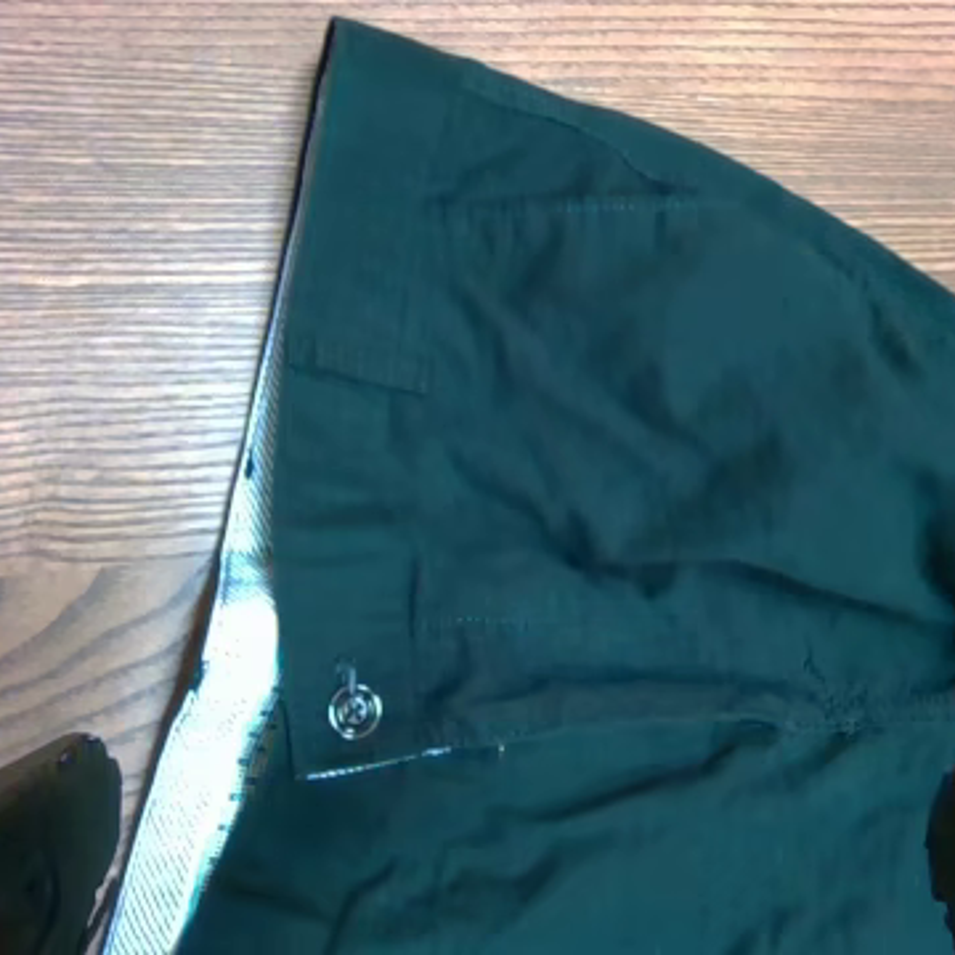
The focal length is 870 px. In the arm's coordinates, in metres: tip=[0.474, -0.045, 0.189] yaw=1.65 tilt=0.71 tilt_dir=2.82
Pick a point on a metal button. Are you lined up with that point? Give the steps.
Metal button: at (354, 706)
Where the gripper would land if lowered vertically: (342, 695)
Offset right in the image ≈ 0.004 m
Offset up in the image ≈ -0.003 m
Image right, in the arm's axes = (cos(yaw), sin(yaw)) = (cos(1.65), sin(1.65)) = (-0.079, 0.997)
Image up, in the arm's axes = (-sin(yaw), cos(yaw)) = (-0.997, -0.079)
Move = offset right × image right + offset up × image up = 0.004 × (-0.079, 0.997) + (-0.003) × (-0.997, -0.079) = (0.003, 0.004) m
Goal = tip + move = (0.474, -0.045) + (0.003, 0.004) = (0.477, -0.041) m
Distance to move = √(0.003² + 0.004²) = 0.005 m
Lined up (within 0.02 m)? 0.005 < 0.02, so yes
